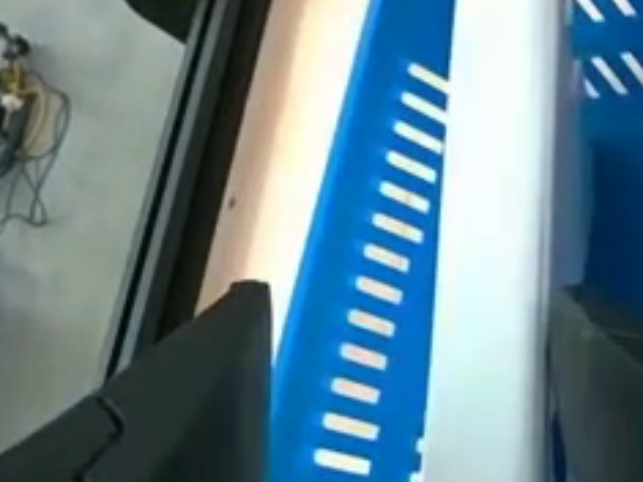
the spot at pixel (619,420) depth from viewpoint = 0.09 m
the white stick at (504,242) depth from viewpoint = 0.12 m
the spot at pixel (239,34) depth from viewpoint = 0.33 m
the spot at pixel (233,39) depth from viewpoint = 0.33 m
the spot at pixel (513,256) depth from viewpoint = 0.12 m
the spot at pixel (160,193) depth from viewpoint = 0.32 m
